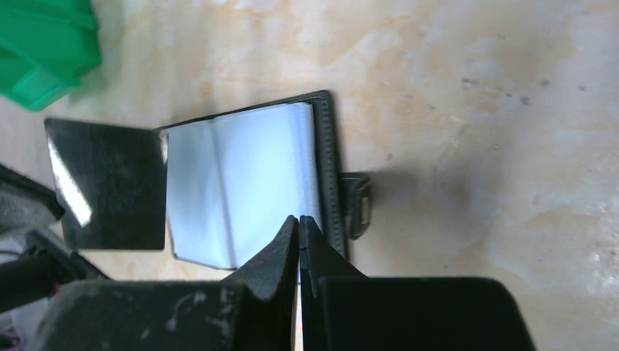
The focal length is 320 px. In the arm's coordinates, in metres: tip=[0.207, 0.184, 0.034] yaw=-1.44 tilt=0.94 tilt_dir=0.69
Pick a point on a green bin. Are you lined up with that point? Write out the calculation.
Green bin: at (48, 27)
Spot straight below the gripper: (326, 212)
Offset right in the picture: about -0.232 m
Offset up in the picture: about 0.126 m
Picture right, in the arm's axes = (cos(yaw), sin(yaw)) = (cos(-1.44), sin(-1.44)) = (0.130, -0.991)
Picture up, in the arm's axes = (-sin(yaw), cos(yaw)) = (0.991, 0.130)
Move = offset right * picture right + offset up * picture up = -0.232 * (0.130, -0.991) + 0.126 * (0.991, 0.130) = (0.095, 0.246) m
New position = tip + move = (0.207, 0.184) + (0.095, 0.246) = (0.302, 0.430) m
Length of the move = sqrt(0.095^2 + 0.246^2) = 0.264 m
Lined up (within 0.02 m)? 0.264 >= 0.02, so no
